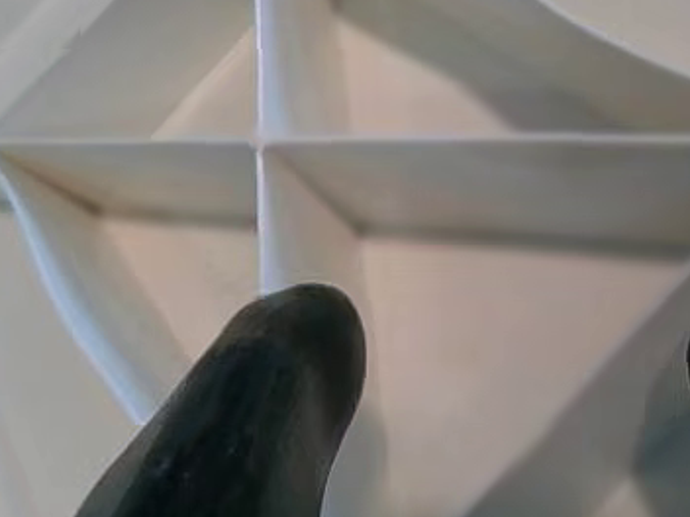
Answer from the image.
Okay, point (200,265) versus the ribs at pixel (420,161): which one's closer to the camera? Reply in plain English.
It's the ribs at pixel (420,161).
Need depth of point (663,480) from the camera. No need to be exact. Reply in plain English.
The camera is 10 centimeters from point (663,480).
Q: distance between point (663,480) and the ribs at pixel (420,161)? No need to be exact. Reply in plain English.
6 centimeters
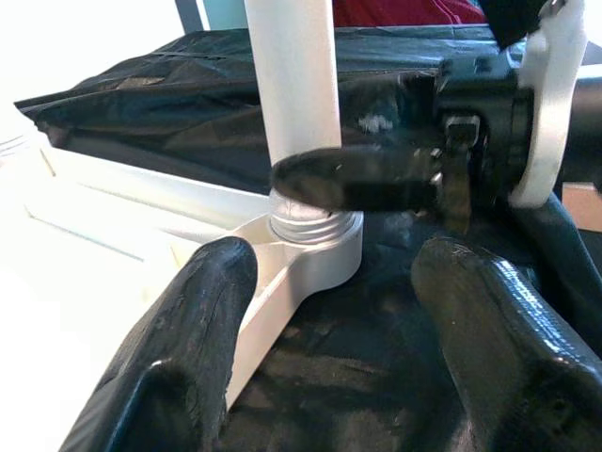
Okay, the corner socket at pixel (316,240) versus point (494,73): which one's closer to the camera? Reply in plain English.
It's point (494,73).
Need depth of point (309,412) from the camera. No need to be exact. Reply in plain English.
The camera is 17 centimeters from point (309,412).
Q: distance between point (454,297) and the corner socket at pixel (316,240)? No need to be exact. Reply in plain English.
11 centimeters
